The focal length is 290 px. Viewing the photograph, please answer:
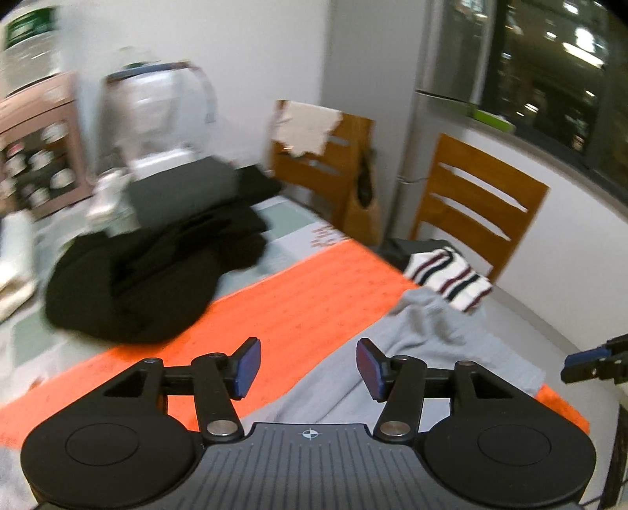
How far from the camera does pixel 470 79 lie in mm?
1032

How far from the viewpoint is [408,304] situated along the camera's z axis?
1.163 ft

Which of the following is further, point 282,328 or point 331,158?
point 331,158

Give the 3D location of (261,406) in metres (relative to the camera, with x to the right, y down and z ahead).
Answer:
(-0.050, 0.136, 0.276)

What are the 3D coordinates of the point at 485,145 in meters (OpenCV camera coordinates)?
(0.906, -0.659, 1.220)

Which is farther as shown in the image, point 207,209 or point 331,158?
point 331,158

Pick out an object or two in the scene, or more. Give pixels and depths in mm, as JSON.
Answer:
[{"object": "grey sweater", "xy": [432, 345], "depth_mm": 333}, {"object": "orange mat", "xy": [298, 298], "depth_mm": 393}]

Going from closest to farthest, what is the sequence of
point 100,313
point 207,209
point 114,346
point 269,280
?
1. point 100,313
2. point 114,346
3. point 269,280
4. point 207,209

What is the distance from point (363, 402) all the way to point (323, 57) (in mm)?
1359

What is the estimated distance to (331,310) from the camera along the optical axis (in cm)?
38.2

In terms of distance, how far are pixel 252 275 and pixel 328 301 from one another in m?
0.12

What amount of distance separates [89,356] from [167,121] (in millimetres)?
517

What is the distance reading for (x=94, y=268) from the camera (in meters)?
0.28

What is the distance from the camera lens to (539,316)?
1323 millimetres

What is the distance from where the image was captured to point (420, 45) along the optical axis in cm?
76.0

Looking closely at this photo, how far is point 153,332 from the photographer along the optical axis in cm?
30.2

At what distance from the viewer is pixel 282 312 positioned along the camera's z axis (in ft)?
1.22

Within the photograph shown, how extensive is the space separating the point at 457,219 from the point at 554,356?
1166 millimetres
